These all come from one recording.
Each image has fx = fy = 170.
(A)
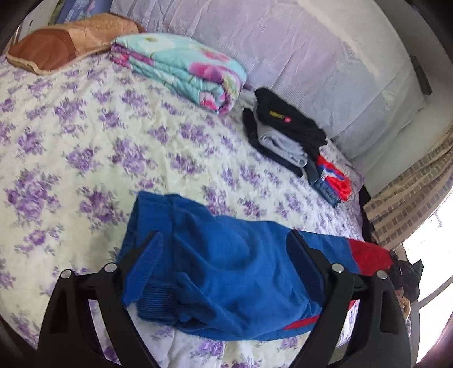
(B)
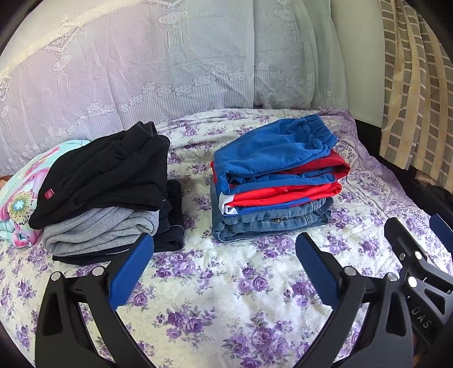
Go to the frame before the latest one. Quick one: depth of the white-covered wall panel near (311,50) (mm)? About 577 mm
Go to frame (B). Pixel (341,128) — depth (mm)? About 495 mm
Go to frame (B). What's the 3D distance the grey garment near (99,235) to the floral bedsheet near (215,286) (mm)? About 188 mm
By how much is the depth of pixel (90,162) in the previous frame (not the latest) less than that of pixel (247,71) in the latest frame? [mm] 282 mm
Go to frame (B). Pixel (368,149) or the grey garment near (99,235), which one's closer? The grey garment near (99,235)
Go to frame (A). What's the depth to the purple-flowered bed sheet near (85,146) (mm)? About 183 mm
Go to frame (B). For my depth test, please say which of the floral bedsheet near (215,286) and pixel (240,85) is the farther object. Pixel (240,85)
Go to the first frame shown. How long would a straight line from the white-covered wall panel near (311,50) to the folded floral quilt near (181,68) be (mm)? About 666 mm
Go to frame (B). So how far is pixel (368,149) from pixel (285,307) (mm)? About 596 mm
